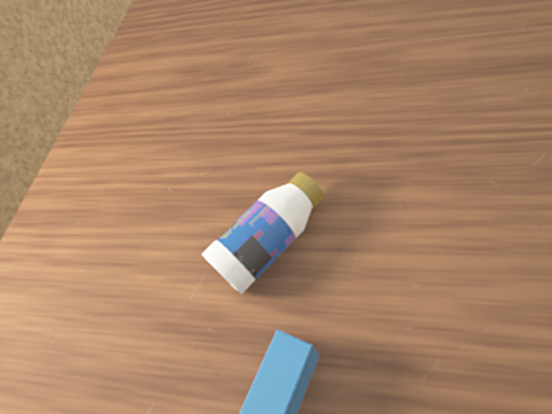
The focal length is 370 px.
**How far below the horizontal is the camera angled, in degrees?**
56

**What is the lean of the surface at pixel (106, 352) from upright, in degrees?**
90

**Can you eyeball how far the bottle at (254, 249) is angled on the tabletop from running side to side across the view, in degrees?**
45

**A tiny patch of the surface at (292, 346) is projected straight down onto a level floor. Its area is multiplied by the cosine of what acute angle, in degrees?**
0

